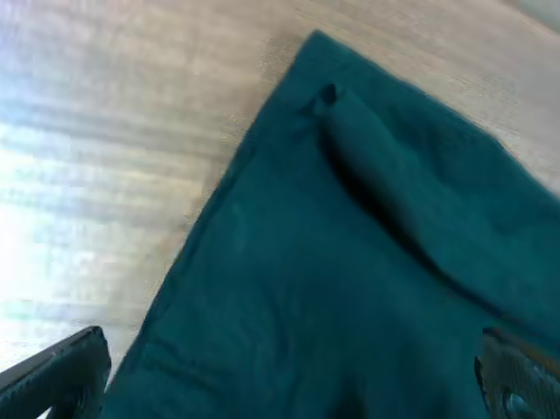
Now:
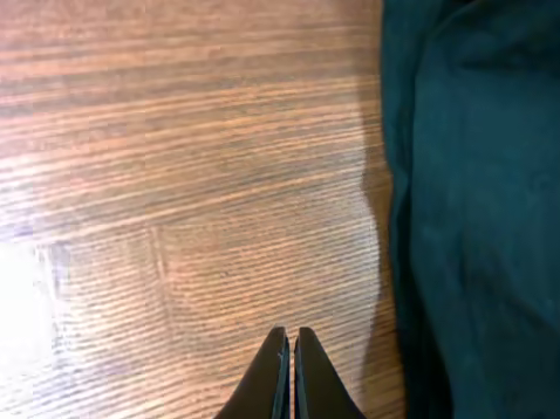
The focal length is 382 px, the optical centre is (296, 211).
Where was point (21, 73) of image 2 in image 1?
[213, 135]
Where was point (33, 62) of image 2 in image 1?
[221, 131]
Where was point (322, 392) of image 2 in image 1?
on the gripper
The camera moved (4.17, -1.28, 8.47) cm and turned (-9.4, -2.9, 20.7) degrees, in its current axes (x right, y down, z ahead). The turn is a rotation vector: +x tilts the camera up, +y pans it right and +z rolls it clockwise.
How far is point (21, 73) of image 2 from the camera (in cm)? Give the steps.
Match in image 1: (213, 135)
Lens distortion: small
Without the rotation = (213, 135) rotated by (9.4, 2.9, -20.7) degrees = (196, 102)
Disparity in x = 196 - 21 = 175 px
Pixels from centre = 196 - 296 = -100 px
Depth = (focal length * move right - pixels from centre * move ahead) / disparity = (382 * 4.17 - (-100) * 8.47) / 175 = (1592.94 - (-847)) / 175 = 2439.94 / 175 = 13.9 cm
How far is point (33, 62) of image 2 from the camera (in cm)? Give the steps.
Match in image 1: (221, 131)
Lens distortion: small
Without the rotation = (221, 131) rotated by (9.4, 2.9, -20.7) degrees = (202, 95)
Disparity in x = 202 - 33 = 169 px
Pixels from centre = 202 - 296 = -94 px
Depth = (focal length * move right - pixels from centre * move ahead) / disparity = (382 * 4.17 - (-94) * 8.47) / 169 = (1592.94 - (-796.18)) / 169 = 2389.12 / 169 = 14.1 cm
